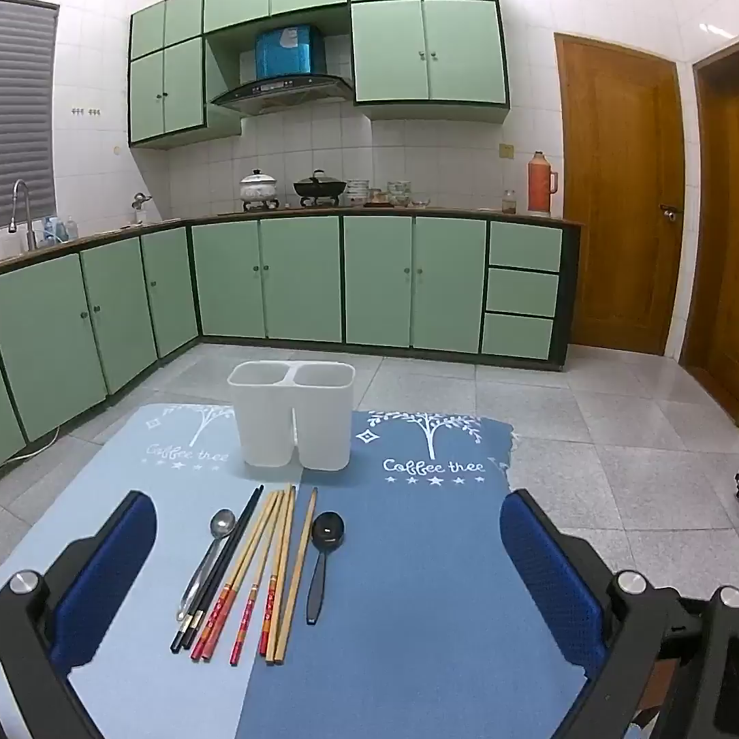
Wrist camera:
> will need to grip the white two-compartment utensil holder at column 280, row 399, how wide is it
0.142 m
> the black spoon at column 329, row 525 vs the white two-compartment utensil holder at column 280, row 399, which is further away
The white two-compartment utensil holder
> Looking at this photo, what's the depth of the metal spoon at column 223, row 522?
0.436 m
